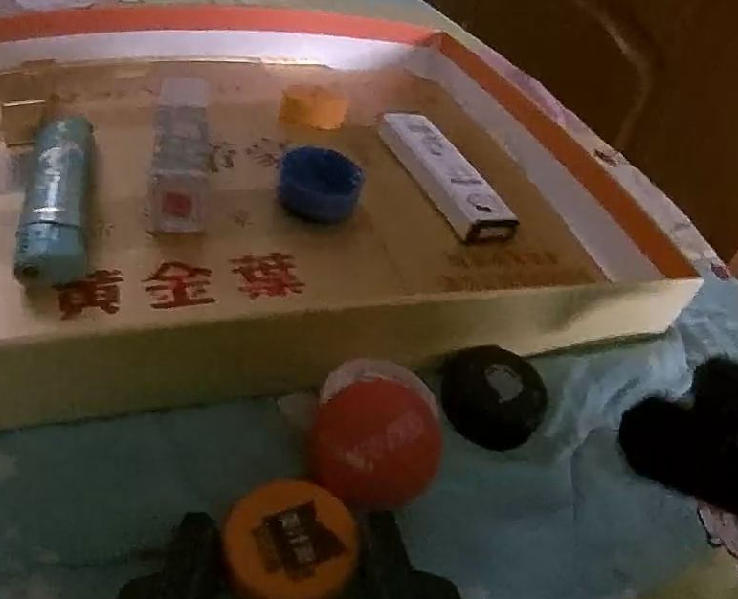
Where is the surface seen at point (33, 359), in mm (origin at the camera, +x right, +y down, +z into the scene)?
(-70, 11, 108)

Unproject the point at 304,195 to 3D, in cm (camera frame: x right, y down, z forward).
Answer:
(-2.1, -3.6, 20.0)

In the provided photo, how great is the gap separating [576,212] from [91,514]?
0.237m

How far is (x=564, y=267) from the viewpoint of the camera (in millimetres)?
237

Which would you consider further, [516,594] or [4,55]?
[4,55]

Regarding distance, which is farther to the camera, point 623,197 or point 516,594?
point 623,197

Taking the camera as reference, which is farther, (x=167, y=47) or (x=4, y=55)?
(x=167, y=47)

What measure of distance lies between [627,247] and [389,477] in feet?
0.559

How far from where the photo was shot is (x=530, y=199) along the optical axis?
27.0 centimetres

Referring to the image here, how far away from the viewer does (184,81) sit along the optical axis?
8.71 inches

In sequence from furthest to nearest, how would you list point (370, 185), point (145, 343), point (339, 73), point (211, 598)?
point (339, 73) > point (370, 185) > point (145, 343) > point (211, 598)

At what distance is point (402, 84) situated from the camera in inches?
12.88

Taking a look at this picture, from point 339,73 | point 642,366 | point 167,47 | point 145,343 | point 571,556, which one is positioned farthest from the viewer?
point 339,73

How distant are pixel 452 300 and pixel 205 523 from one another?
8.2cm

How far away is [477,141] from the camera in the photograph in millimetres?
297

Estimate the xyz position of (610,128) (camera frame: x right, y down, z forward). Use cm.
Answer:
(32.1, -23.1, 71.1)

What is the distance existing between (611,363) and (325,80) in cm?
20.7

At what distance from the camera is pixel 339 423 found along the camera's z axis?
128 millimetres

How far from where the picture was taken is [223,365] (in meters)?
0.135

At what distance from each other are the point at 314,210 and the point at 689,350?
0.168m

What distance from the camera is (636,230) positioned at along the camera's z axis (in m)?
0.236

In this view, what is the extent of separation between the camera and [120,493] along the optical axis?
120 millimetres

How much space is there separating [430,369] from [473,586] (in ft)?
0.213
